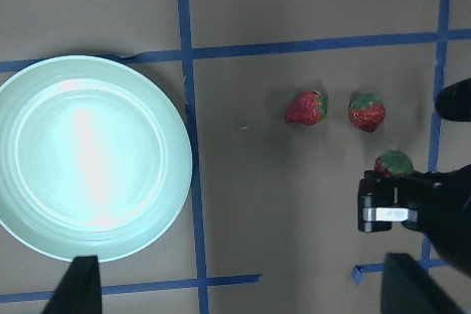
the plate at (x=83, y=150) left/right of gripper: left
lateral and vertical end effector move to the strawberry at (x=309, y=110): 7.5 centimeters to the right / 2.3 centimeters up
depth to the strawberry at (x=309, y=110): 42.3 centimeters
